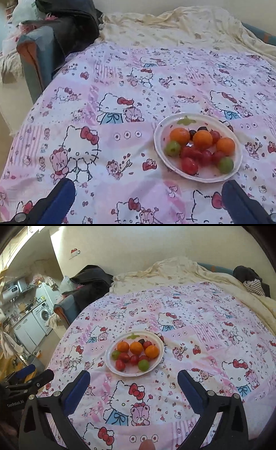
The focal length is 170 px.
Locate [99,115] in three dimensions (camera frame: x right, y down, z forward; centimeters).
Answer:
(-9.1, 0.6, 40.5)

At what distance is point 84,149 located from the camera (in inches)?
12.68

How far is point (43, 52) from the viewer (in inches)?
18.41

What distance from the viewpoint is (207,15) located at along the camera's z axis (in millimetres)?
1324

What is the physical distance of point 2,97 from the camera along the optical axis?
27.30 inches

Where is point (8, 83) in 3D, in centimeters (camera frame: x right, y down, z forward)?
(-61.6, -15.5, 65.1)

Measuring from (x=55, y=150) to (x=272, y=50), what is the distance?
124.4cm

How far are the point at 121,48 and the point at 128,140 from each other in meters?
0.63

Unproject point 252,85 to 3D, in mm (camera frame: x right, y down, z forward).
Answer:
(457, -120, 586)

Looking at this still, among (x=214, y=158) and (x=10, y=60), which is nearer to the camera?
(x=214, y=158)

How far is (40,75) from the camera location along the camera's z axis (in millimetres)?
479

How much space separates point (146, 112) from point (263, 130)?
319 millimetres

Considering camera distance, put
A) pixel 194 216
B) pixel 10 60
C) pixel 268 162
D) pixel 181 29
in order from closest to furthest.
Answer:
pixel 194 216 → pixel 268 162 → pixel 10 60 → pixel 181 29

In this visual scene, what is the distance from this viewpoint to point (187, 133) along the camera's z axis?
1.158 ft

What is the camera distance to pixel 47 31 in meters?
0.50

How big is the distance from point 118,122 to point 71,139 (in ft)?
0.36

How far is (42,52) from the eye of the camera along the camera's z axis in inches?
18.07

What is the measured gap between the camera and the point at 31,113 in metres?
0.36

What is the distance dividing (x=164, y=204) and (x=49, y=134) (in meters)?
0.27

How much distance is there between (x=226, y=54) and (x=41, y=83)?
97.2 centimetres

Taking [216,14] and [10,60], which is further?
[216,14]

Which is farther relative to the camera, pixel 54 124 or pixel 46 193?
pixel 54 124

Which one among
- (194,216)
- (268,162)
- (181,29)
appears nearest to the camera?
(194,216)
